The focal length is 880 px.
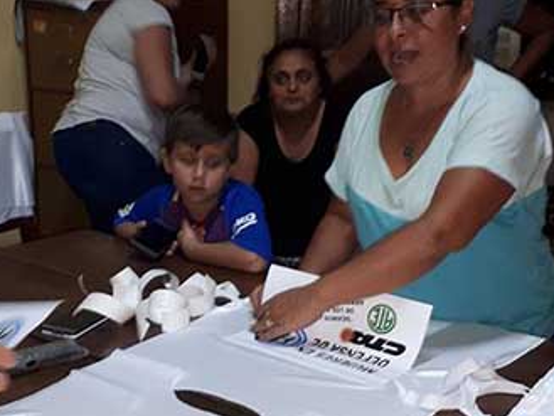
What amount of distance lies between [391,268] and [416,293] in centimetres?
22

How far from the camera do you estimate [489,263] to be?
1636 millimetres

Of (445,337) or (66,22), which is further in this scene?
(66,22)

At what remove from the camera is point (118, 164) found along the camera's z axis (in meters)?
2.92

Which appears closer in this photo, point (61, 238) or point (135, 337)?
point (135, 337)

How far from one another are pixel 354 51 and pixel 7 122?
1.44m

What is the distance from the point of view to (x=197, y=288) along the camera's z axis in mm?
1544

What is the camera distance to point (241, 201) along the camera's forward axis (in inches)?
85.4

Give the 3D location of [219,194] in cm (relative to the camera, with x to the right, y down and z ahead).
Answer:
(-15, -3, 223)

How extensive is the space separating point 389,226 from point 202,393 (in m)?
0.59

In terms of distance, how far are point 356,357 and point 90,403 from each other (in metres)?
0.41

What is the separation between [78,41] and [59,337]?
98.5 inches

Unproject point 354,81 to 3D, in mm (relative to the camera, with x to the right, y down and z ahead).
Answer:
(268, -447, 3206)

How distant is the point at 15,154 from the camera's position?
349 cm

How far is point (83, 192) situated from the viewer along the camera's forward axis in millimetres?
2964

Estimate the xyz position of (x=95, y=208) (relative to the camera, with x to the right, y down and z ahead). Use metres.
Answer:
(-0.62, 0.00, 2.96)

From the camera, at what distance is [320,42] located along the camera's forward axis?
3.69 meters

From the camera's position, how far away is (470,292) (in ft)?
5.34

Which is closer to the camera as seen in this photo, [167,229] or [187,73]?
[167,229]

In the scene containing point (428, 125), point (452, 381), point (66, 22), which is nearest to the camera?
point (452, 381)

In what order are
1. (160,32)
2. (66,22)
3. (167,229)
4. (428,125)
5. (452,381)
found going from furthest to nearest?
(66,22)
(160,32)
(167,229)
(428,125)
(452,381)

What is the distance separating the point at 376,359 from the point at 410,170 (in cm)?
42

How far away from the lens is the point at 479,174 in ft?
4.87
